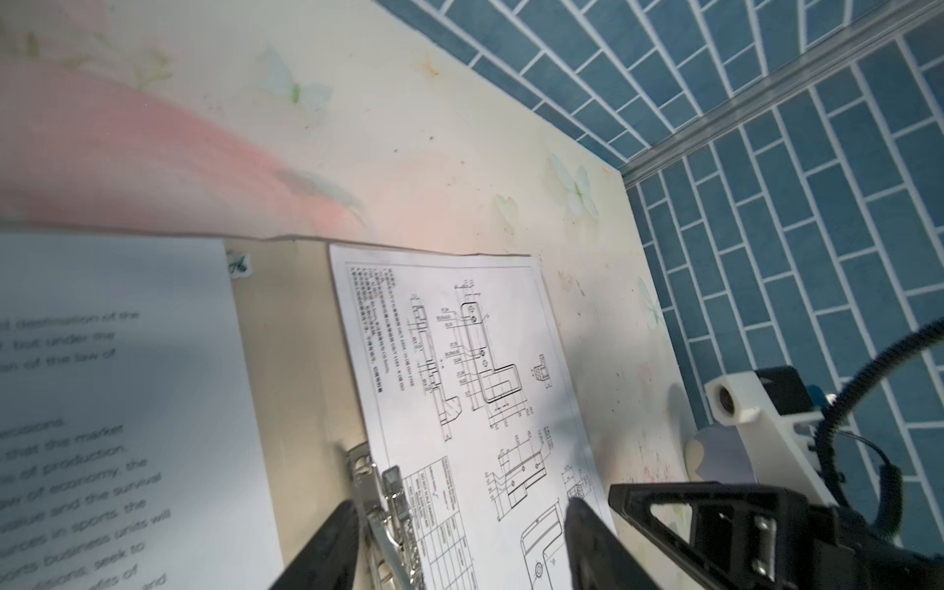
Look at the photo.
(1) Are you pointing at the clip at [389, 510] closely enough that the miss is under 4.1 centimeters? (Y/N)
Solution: N.
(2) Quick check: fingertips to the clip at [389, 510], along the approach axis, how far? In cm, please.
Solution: Approximately 5.3 centimeters.
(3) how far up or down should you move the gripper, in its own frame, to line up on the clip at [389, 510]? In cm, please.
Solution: 7.5 centimeters down.
